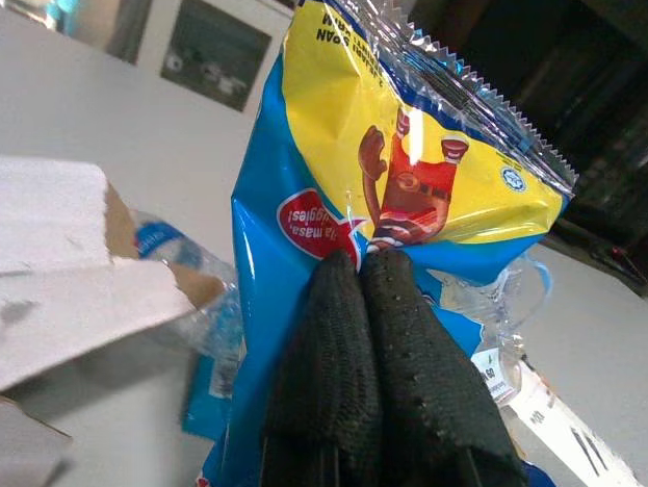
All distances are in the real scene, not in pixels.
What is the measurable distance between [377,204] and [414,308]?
35mm

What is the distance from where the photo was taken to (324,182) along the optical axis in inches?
3.72

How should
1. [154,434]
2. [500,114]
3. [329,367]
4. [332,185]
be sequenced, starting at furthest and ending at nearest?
1. [154,434]
2. [500,114]
3. [332,185]
4. [329,367]

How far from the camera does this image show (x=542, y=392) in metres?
0.316

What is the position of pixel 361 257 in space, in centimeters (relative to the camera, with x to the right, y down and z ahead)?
(0.8, 0.3, 9.5)

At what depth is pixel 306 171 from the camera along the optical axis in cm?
9.4

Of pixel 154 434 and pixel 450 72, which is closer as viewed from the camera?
pixel 450 72

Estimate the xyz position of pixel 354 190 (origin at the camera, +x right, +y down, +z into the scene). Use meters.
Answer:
(0.007, -0.012, 0.096)

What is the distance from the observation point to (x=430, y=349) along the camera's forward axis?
0.063 meters

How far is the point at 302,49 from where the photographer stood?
0.095 m

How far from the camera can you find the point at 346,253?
9.5 centimetres

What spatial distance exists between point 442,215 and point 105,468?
17.3cm

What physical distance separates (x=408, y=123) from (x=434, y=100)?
0.014m

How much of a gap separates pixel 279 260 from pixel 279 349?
1.9 cm

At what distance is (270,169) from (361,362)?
2.03 inches

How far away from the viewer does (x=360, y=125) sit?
0.317 feet

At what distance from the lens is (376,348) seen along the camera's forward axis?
0.066m

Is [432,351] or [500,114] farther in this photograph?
[500,114]

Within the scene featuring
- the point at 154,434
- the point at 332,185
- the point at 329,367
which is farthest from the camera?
the point at 154,434

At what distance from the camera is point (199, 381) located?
0.756 ft

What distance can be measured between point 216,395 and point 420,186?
17.5 centimetres

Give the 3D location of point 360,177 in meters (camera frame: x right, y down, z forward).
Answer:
(0.008, -0.015, 0.097)

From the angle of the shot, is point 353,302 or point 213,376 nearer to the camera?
point 353,302
